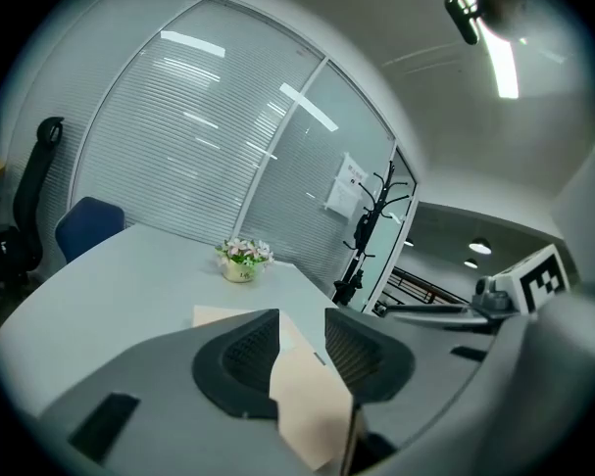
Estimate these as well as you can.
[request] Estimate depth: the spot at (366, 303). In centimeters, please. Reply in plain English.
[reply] Roughly 189.0 cm.
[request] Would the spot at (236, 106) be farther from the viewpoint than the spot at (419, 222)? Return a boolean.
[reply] False
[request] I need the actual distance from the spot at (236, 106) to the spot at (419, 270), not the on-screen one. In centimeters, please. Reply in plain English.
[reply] approx 668.5 cm
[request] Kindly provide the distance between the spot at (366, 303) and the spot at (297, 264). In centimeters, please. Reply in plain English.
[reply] I get 143.2 cm.
